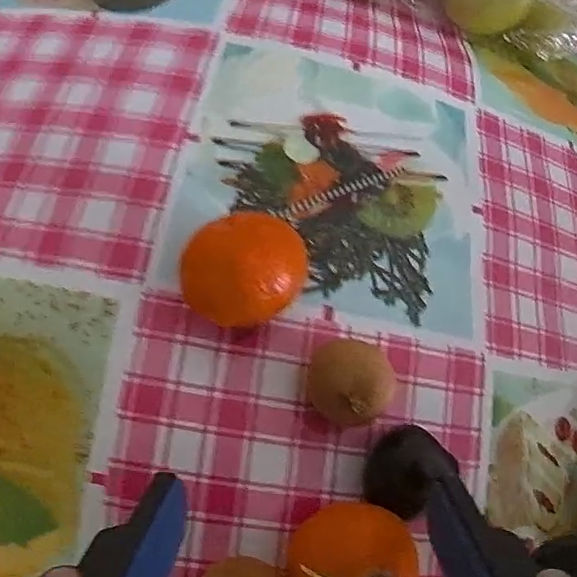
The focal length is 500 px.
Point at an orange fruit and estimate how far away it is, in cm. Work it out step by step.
Pixel: (242, 268)
Edge pixels: (179, 269), (308, 269)
Span in pixels = 308 - 179 = 129 px
True span ~ 3.6 cm
Depth = focal length * true span / span in pixels = 500 * 3.6 / 129 = 14.0 cm
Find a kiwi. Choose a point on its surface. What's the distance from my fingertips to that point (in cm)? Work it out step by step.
Where the fingertips would meet: at (301, 479), depth ~ 13.1 cm
Kiwi: at (350, 374), depth ~ 13.8 cm
Forward = object depth - fingertip depth = 13.8 - 13.1 = 0.7 cm
Right of the fingertips ~ 1.4 cm
Down from the fingertips ~ -2.8 cm
Total distance = sqrt(forward**2 + right**2 + down**2) = sqrt(0.7**2 + 1.4**2 + (-2.8)**2) = 3.2 cm
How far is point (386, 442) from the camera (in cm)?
14.3
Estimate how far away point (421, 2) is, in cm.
21.2
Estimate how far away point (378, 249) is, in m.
0.177
